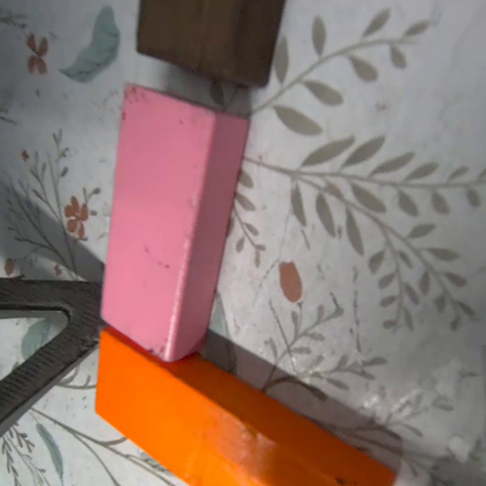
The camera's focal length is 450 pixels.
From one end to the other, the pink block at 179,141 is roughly 2.4 inches.
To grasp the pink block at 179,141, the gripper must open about 1.2 inches.
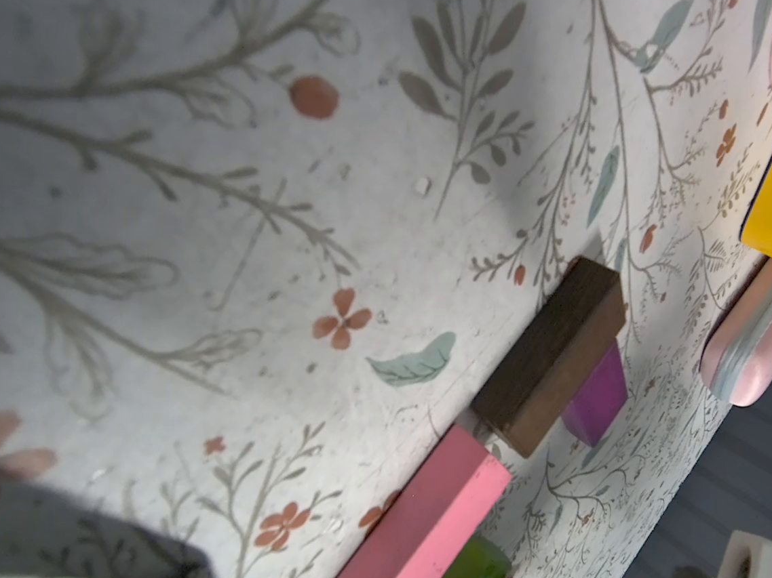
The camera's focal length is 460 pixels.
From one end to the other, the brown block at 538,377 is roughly 2.4 inches.
